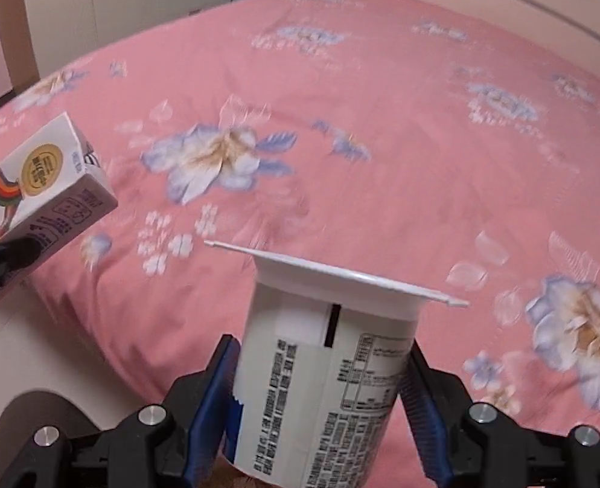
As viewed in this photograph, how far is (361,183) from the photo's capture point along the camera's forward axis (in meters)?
0.535

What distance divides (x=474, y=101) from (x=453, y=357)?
28.23 inches

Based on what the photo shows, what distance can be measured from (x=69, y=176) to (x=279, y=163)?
1.403 ft

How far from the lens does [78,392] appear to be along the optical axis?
30.62 inches

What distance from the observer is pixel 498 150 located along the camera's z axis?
0.655 meters

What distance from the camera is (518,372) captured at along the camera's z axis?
34.0 centimetres

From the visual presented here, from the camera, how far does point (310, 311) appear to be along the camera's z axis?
8.1 centimetres

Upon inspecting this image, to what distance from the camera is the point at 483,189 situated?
560mm

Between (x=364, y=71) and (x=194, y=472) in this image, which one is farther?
(x=364, y=71)

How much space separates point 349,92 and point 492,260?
0.474 metres

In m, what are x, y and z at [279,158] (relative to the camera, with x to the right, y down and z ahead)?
(-0.033, -0.132, 0.562)

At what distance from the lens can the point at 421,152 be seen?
60.9cm

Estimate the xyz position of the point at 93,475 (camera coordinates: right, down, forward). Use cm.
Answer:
(-4.5, 4.9, 5.9)

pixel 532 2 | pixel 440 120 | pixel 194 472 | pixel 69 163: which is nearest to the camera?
pixel 194 472

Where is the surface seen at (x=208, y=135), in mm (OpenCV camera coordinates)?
(-155, -183, 595)

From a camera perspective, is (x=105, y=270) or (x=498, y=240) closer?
(x=105, y=270)

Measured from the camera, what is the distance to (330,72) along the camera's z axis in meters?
0.808

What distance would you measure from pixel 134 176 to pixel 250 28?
770 mm

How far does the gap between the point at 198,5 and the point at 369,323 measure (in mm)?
2761

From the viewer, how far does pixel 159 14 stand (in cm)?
190.8

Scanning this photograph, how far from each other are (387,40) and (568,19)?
4.178 ft

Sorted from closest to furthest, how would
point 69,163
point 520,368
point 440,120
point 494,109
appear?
point 69,163, point 520,368, point 440,120, point 494,109

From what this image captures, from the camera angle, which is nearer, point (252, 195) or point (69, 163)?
point (69, 163)
